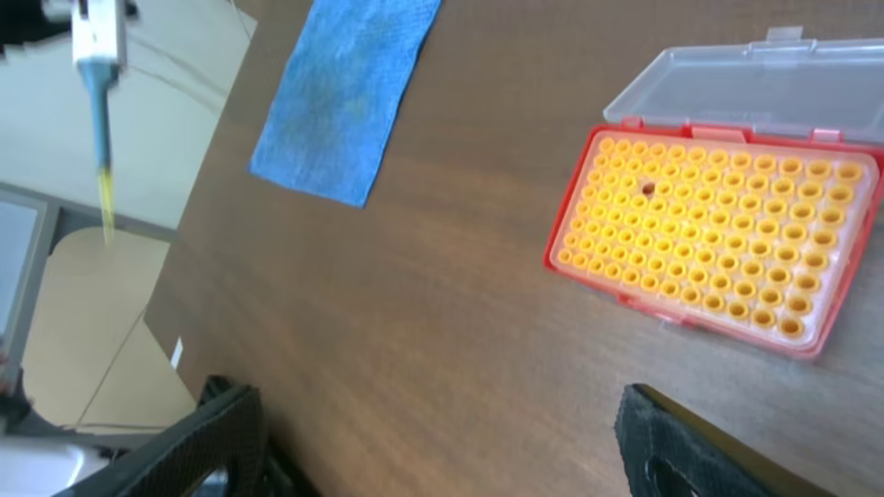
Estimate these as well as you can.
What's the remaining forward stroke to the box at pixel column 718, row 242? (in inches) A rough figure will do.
4 inches

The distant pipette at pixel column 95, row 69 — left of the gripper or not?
Yes

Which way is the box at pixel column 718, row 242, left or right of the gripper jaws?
Right

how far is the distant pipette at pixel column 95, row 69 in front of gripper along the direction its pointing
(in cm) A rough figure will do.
25 centimeters

